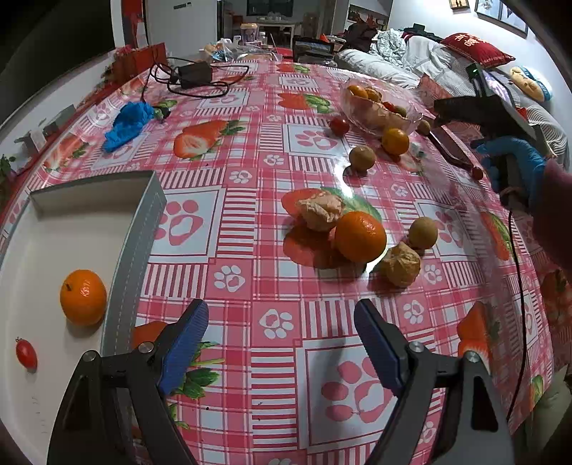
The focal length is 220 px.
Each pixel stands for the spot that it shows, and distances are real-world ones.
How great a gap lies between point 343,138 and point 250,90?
196 millimetres

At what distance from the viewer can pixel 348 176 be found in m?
0.194

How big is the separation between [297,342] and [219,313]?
0.048 meters

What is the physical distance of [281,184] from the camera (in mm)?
181

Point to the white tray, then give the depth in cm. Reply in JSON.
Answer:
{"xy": [141, 229], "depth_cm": 12.2}

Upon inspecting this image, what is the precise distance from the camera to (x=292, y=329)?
120 mm

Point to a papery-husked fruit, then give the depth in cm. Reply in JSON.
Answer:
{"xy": [319, 210], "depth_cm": 13.9}

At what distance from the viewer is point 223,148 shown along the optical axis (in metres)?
0.204

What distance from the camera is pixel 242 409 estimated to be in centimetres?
9.3

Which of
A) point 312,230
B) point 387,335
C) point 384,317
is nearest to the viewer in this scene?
point 387,335

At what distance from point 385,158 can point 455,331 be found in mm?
194

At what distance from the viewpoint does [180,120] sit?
0.241 meters

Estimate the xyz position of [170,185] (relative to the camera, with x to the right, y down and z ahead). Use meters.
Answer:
(-0.098, -0.052, 0.174)

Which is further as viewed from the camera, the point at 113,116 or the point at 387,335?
the point at 113,116

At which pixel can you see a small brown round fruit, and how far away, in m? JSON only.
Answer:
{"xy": [423, 233], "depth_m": 0.142}

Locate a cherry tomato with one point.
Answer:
(26, 353)

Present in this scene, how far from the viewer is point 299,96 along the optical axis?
0.299m

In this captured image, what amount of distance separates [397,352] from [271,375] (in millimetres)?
69

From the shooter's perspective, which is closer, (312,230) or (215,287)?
(215,287)

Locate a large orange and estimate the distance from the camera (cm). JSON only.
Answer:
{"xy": [360, 236], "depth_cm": 12.5}

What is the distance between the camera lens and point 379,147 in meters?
0.232

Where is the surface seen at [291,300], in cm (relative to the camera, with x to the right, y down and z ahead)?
(0.7, 3.4, 12.9)
